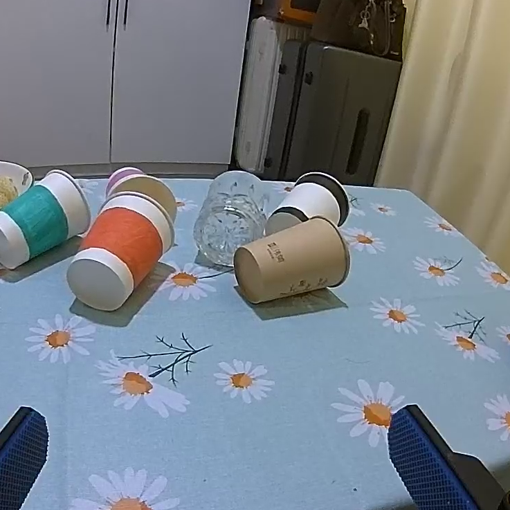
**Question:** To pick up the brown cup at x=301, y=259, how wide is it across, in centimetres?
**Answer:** 5.8 cm

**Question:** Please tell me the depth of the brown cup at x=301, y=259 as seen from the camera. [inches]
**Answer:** 14.2 in

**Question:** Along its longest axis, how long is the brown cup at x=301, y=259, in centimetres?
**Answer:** 10.4 cm

